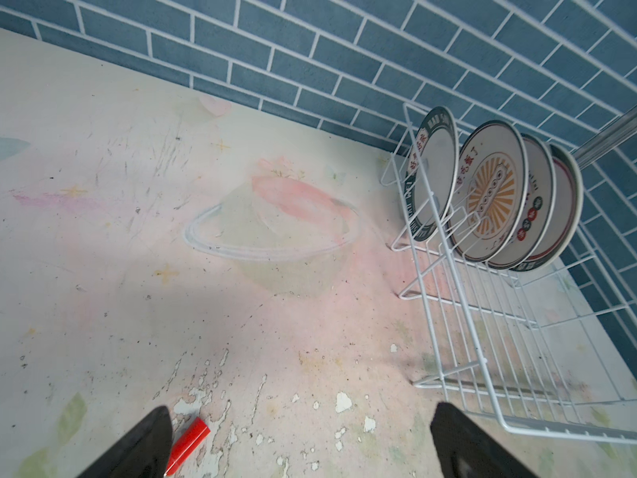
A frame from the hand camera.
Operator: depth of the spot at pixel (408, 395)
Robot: Approx. 31.9 centimetres.
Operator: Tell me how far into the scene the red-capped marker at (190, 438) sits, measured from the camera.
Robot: Approx. 20.6 centimetres.
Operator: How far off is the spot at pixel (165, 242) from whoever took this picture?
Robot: Approx. 29.9 centimetres.
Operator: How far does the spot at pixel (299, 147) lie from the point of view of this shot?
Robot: Approx. 49.7 centimetres.
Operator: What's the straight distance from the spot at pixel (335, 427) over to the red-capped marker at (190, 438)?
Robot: Approx. 14.1 centimetres.
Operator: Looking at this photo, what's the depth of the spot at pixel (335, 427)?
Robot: Approx. 26.6 centimetres.
